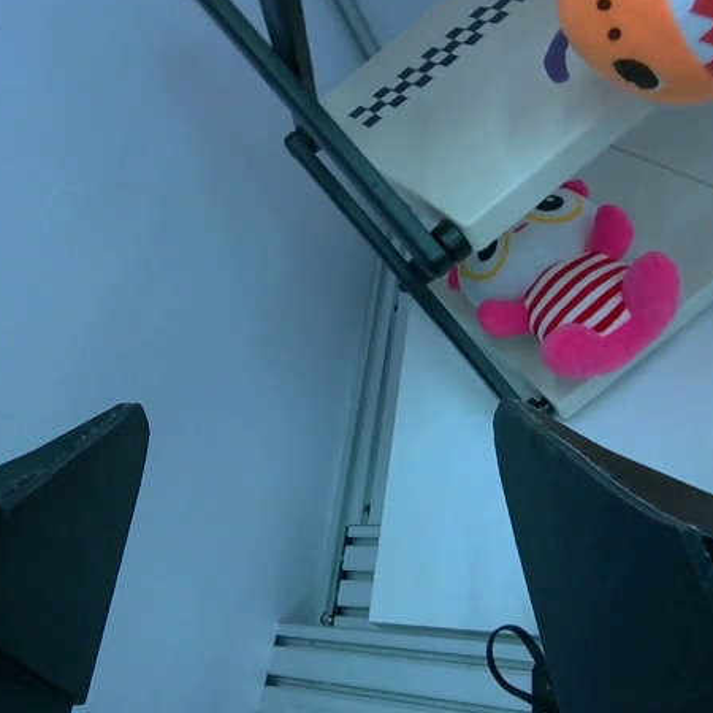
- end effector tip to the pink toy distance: 36.2 cm
